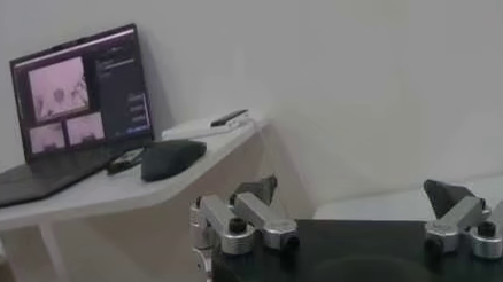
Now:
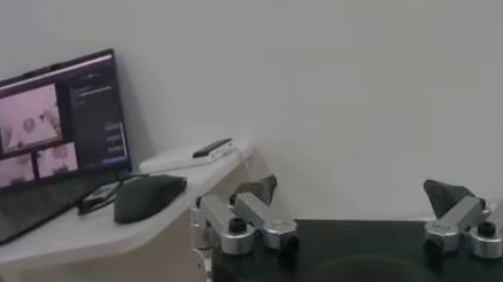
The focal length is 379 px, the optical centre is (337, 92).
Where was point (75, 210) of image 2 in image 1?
[104, 171]
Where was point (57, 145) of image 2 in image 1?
[85, 114]
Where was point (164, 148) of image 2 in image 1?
[184, 119]
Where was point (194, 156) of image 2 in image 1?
[212, 125]
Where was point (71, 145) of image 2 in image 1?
[98, 114]
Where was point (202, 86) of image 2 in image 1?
[220, 60]
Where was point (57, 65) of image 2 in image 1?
[84, 39]
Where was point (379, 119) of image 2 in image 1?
[389, 93]
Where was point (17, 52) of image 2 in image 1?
[46, 26]
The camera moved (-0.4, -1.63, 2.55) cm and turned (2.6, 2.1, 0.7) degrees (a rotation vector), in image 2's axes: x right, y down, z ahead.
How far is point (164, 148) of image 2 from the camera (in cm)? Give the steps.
Same point in image 1: (184, 119)
Lens distortion: small
Without the rotation = (184, 119) rotated by (-2.6, -2.1, -0.7) degrees = (167, 139)
Shift in y = 139 − 148 = -9 px, too small to triangulate
Estimated depth ≈ 76.5 cm
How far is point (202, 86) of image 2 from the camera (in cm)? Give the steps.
Same point in image 1: (220, 60)
Lens distortion: small
Without the rotation = (220, 60) rotated by (-2.6, -2.1, -0.7) degrees = (205, 79)
Shift in y = 79 − 86 = -7 px, too small to triangulate
Estimated depth ≈ 73.5 cm
